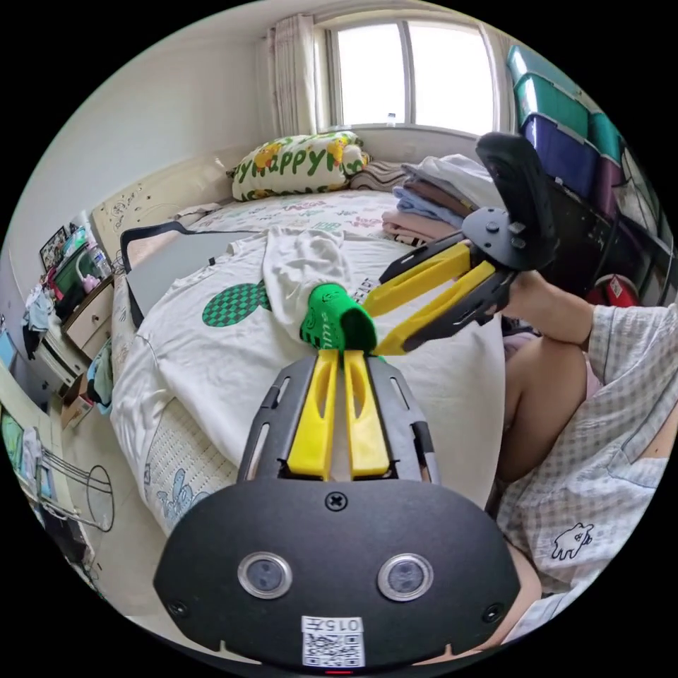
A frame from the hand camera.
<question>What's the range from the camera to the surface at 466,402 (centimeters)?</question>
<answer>18.9 cm</answer>
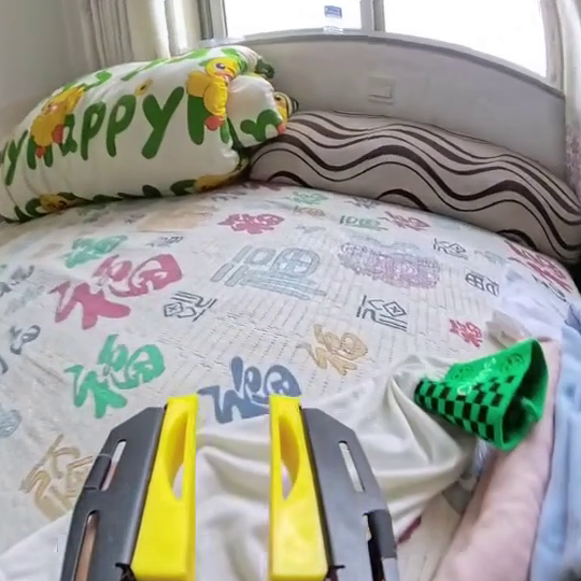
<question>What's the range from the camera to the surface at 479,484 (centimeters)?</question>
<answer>19.4 cm</answer>
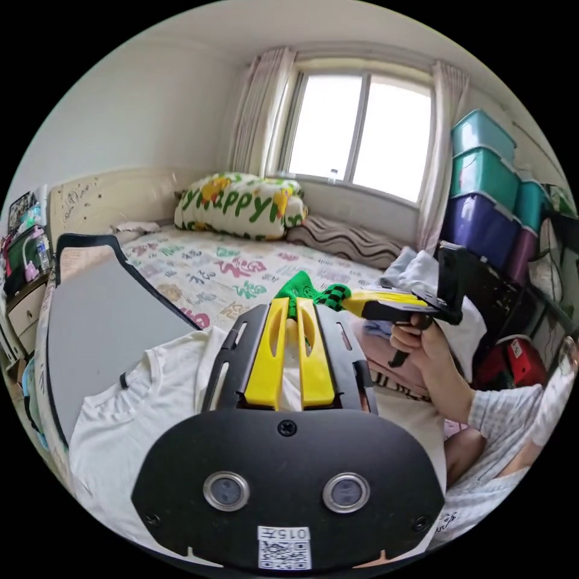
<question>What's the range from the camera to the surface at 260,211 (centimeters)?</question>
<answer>108.1 cm</answer>
